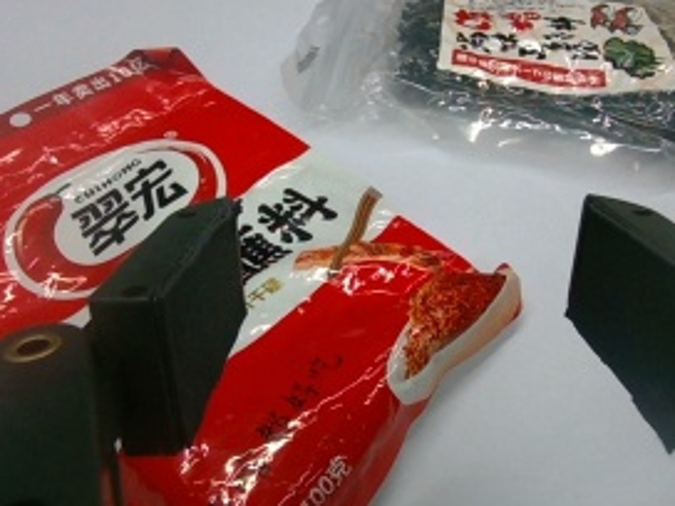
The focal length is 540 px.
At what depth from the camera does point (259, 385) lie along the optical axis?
0.490 ft

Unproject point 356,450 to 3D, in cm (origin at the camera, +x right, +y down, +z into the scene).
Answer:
(0.5, 5.1, 13.8)

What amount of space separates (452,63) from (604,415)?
0.594 feet

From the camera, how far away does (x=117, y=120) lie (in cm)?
24.1

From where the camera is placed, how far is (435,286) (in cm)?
17.3

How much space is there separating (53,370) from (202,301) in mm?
25

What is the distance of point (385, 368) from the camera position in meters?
0.150

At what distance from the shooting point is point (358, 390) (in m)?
0.146

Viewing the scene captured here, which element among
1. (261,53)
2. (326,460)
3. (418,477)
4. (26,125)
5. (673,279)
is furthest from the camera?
(261,53)

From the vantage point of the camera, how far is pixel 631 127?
24.4cm

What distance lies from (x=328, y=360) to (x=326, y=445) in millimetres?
25

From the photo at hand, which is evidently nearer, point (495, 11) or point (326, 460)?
point (326, 460)

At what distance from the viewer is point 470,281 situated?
0.574 feet

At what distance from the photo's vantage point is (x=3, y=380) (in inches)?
2.66

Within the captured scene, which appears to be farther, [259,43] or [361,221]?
[259,43]

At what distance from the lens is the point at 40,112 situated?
0.772 feet

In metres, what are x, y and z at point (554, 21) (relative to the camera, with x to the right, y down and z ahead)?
(0.122, -0.131, 0.295)

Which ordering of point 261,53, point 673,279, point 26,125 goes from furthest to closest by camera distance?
1. point 261,53
2. point 26,125
3. point 673,279

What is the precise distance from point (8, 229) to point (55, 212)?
1.6cm

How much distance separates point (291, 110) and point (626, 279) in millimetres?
205

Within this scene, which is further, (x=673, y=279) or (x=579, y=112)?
(x=579, y=112)

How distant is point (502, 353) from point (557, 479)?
0.143 feet

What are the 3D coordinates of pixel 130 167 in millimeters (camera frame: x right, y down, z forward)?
(-83, -35, 225)
